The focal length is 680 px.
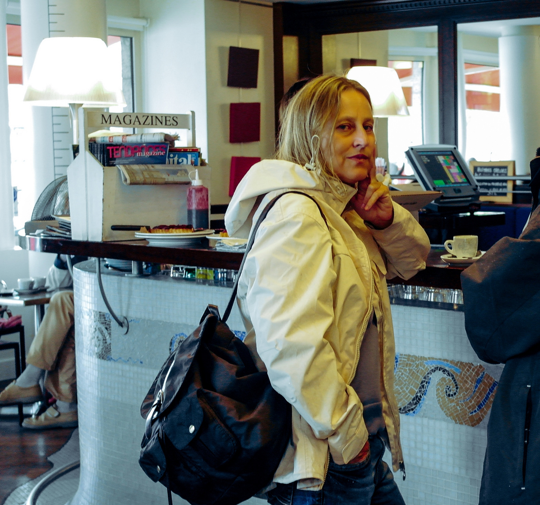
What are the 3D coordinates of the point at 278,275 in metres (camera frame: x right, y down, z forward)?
(0.01, 0.04, 1.19)

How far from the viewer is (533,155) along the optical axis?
5676mm

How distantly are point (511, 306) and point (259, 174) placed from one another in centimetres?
55

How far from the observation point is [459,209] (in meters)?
3.55

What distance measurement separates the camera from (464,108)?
216 inches

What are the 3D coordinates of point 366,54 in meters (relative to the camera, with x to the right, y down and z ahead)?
(0.81, -1.66, 5.70)

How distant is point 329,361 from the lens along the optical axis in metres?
1.19

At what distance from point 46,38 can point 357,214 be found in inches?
105

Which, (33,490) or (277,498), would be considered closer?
(277,498)

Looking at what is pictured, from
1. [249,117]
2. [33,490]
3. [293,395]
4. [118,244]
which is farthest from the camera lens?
[249,117]

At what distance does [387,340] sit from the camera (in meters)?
1.42

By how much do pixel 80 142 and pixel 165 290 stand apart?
0.61 m

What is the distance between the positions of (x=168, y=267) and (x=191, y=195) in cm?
29

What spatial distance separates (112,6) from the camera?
5242mm

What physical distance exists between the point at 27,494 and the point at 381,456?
215 cm

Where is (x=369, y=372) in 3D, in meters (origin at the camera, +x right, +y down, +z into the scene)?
(0.19, 0.24, 1.34)

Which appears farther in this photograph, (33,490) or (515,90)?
(515,90)

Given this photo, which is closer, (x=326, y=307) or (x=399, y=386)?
(x=326, y=307)

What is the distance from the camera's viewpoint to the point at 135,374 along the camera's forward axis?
8.36ft

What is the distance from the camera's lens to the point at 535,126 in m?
5.80

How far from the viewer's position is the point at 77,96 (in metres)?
3.42

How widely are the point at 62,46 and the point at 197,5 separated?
194 centimetres

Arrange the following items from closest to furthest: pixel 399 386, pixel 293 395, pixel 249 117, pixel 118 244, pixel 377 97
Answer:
1. pixel 293 395
2. pixel 399 386
3. pixel 118 244
4. pixel 377 97
5. pixel 249 117
